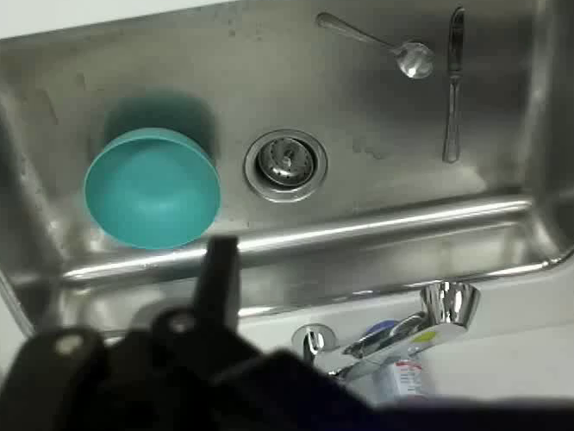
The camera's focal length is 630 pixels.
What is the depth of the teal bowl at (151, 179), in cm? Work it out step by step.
Actual span ~ 17.0 cm
Edge pixels: (84, 188), (220, 188)
Apparent span = 220 - 84 = 136 px
Distance from the camera = focal length * actual span / apparent span = 630 * 17.0 / 136 = 78.8 cm
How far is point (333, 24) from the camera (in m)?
0.753
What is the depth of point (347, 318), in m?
0.839
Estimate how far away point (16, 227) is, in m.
0.817
